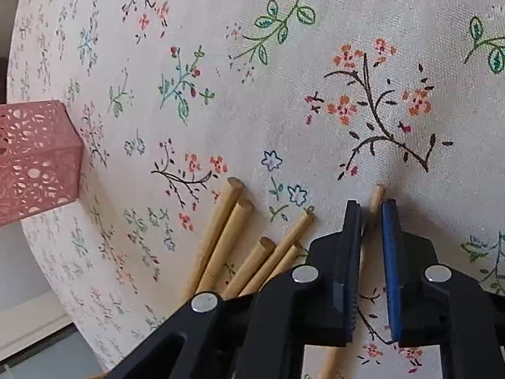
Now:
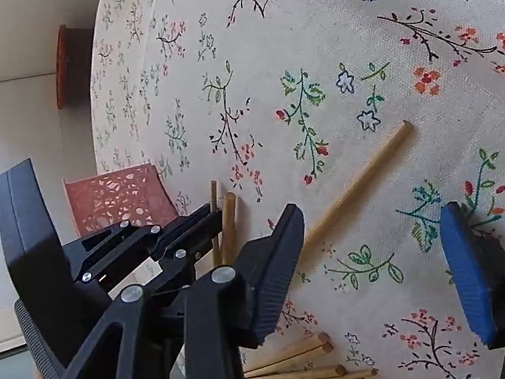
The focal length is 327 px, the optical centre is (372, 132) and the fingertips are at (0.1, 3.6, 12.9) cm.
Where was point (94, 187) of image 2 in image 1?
[2, 115]
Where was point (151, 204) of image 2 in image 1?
[60, 142]
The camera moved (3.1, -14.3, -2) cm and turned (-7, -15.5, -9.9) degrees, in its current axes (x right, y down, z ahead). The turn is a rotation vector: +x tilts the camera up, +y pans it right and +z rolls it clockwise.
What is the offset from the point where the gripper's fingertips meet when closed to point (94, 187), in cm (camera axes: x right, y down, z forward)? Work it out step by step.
Match in image 1: (2, 115)
Lens distortion: too large to triangulate
Depth by eye ≈ 20.3 cm
Right of the camera ≈ -24.2 cm
Down from the camera ≈ 4.8 cm
From the fingertips = (right, down, depth) - fingertips = (-24.2, 4.8, 20.3) - (0.1, 3.6, 12.9) = (-24.3, 1.2, 7.4) cm
Would the fingertips close on that exact spot? no
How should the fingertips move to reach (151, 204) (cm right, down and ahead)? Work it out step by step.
Match in image 1: (60, 142)
Lens distortion: too large to triangulate
Depth by eye ≈ 22.6 cm
Right of the camera ≈ -18.7 cm
Down from the camera ≈ 6.1 cm
From the fingertips = (right, down, depth) - fingertips = (-18.7, 6.1, 22.6) - (0.1, 3.6, 12.9) = (-18.8, 2.5, 9.7) cm
Would the fingertips close on that exact spot? no
